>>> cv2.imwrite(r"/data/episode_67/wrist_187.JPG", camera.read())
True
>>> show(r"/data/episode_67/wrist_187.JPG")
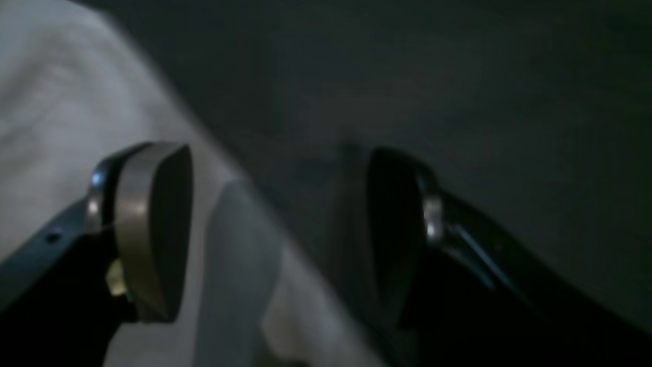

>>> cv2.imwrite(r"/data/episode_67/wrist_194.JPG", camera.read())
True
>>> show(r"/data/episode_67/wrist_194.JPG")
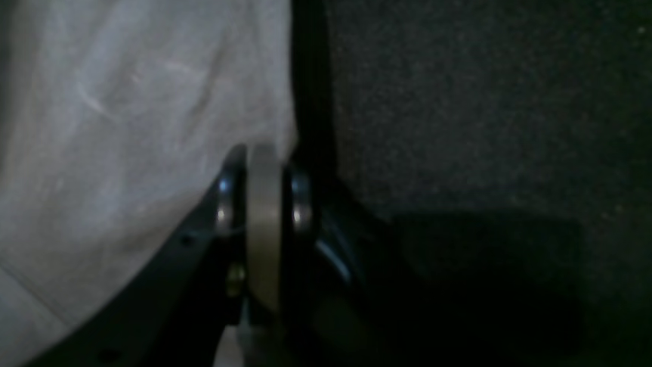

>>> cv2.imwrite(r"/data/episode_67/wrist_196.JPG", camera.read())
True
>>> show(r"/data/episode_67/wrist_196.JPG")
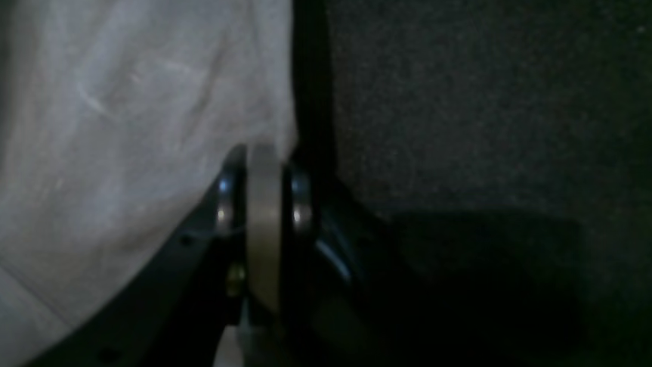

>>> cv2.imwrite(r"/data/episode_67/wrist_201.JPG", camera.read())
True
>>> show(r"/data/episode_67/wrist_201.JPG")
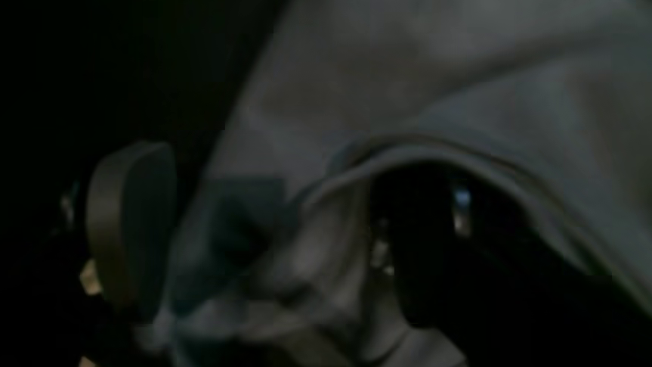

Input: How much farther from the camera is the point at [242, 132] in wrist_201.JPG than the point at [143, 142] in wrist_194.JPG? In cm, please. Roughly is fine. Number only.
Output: 2
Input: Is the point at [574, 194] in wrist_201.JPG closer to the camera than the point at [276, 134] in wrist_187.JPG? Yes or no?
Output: Yes.
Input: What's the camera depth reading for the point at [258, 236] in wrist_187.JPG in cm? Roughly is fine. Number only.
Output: 14
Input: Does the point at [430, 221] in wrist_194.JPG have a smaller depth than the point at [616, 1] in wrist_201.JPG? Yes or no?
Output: Yes.
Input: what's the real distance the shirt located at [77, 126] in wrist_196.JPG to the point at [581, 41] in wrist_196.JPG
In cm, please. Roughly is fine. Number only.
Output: 14
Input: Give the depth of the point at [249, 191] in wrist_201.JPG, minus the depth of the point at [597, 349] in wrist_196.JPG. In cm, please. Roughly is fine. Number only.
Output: 3
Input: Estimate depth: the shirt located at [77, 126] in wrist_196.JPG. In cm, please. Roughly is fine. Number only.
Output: 13
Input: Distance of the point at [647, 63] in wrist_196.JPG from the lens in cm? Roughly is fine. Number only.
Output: 11
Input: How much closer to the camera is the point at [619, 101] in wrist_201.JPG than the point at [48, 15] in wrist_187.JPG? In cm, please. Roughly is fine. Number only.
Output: 3
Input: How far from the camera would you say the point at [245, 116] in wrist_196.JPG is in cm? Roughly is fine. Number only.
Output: 12
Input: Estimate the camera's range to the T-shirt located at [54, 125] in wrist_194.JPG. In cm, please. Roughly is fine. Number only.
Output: 13
